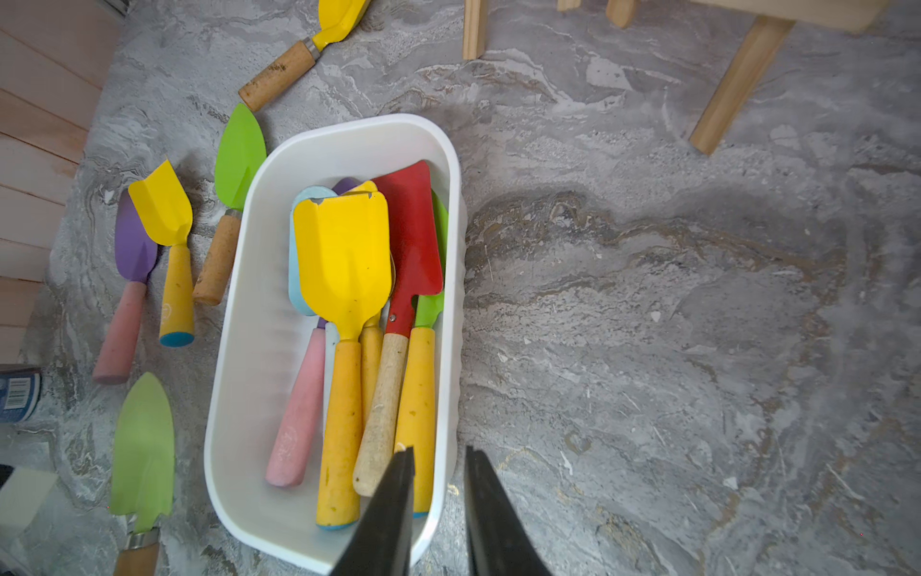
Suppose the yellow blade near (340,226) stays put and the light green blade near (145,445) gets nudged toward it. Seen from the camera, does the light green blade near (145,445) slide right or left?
Right.
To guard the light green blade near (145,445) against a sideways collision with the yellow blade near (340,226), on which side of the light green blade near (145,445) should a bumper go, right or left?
Right.
